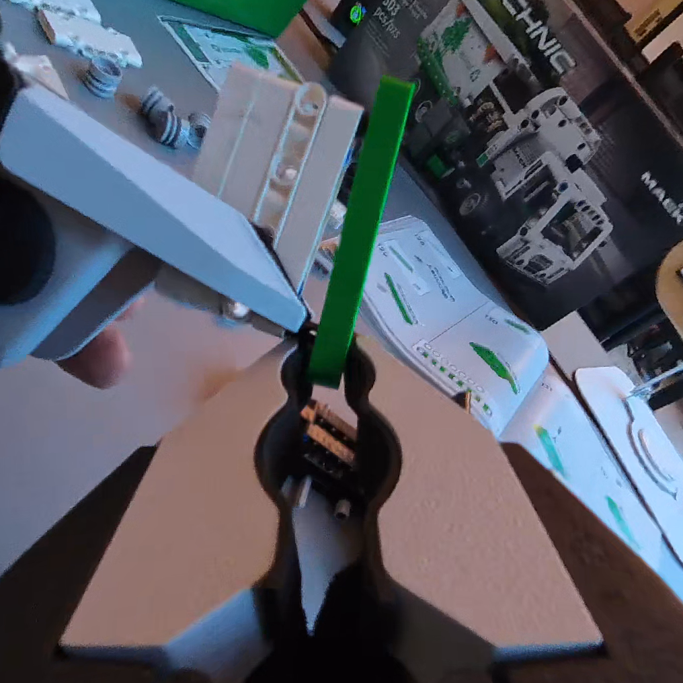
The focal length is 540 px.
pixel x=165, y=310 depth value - 27cm.
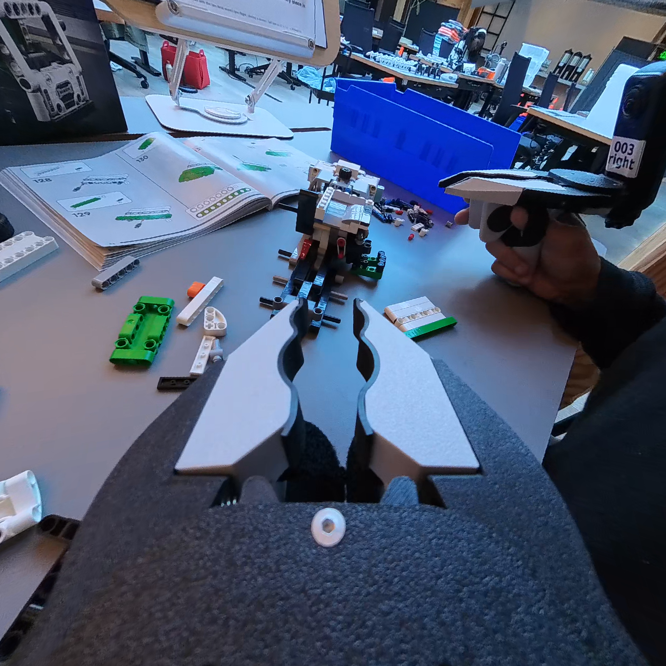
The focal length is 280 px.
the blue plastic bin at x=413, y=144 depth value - 43cm.
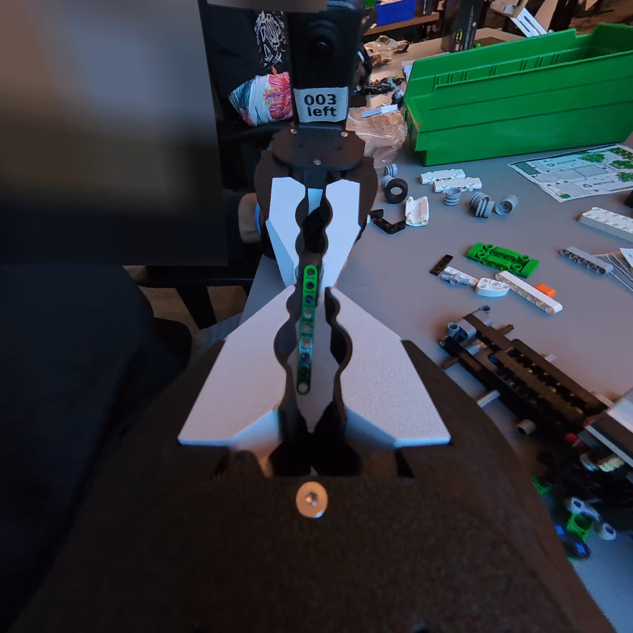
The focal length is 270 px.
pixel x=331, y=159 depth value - 20cm.
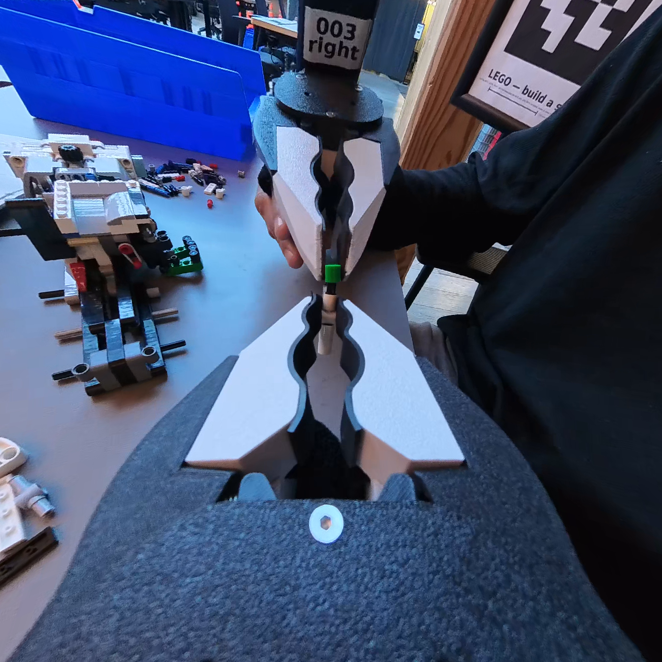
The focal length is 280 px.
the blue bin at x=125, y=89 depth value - 34cm.
